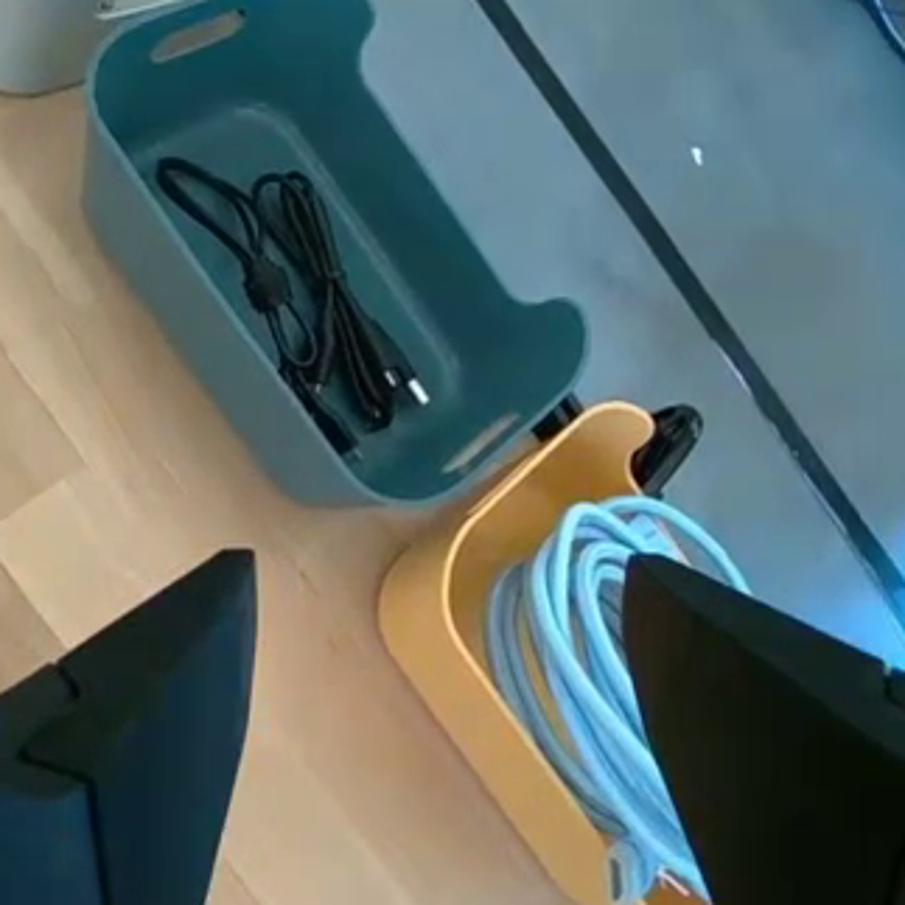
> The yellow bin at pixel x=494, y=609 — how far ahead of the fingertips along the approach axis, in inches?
Around 8.2 in.
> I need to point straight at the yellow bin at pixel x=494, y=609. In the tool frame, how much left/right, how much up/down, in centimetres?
3.9 cm to the right, then 12.9 cm down.
